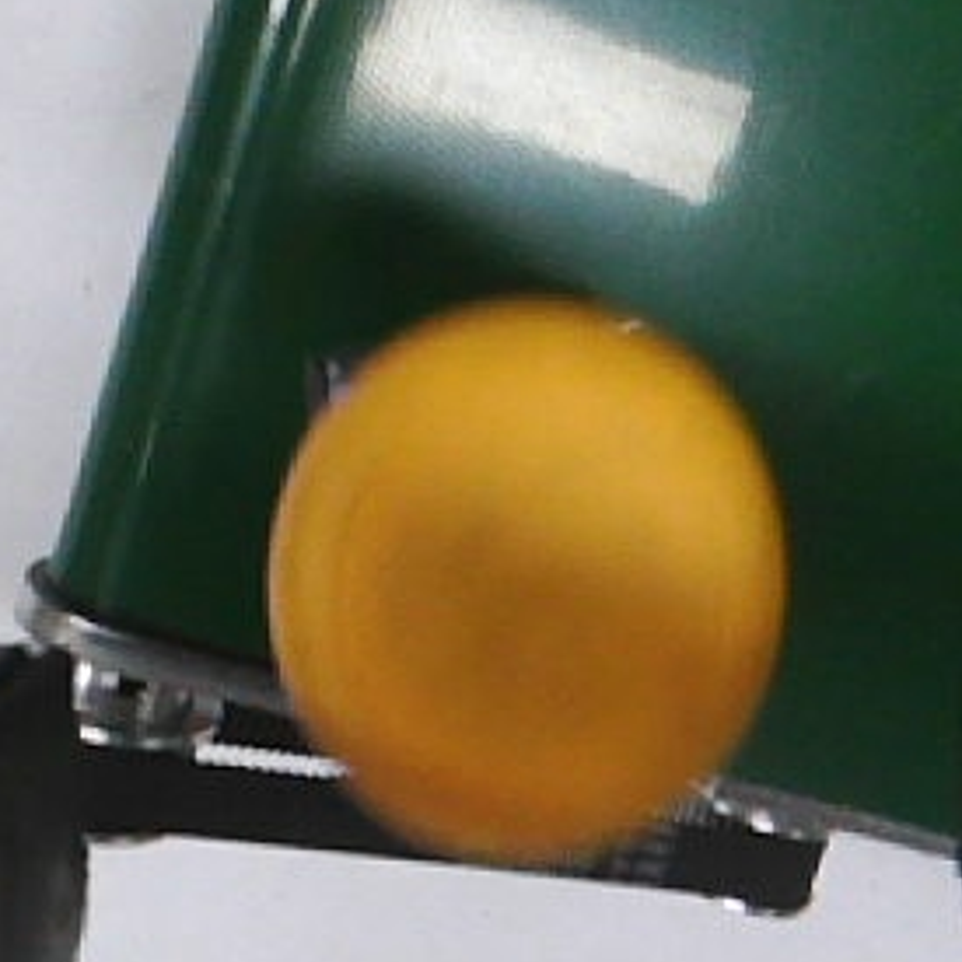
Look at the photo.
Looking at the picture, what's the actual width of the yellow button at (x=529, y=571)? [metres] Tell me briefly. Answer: The width across the yellow button at (x=529, y=571) works out to 0.046 metres.
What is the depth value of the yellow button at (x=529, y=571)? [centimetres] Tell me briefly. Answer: The yellow button at (x=529, y=571) appears at a camera distance of 13.9 centimetres.
